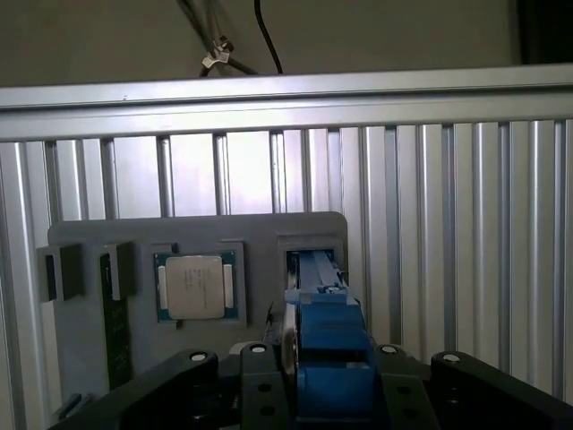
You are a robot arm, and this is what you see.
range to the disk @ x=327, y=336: 11.3 cm
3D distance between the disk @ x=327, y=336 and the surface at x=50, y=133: 23.8 cm
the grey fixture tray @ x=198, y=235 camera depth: 23.8 cm
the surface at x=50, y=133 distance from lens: 24.2 cm
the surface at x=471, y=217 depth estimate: 25.0 cm
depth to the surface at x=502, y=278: 25.3 cm
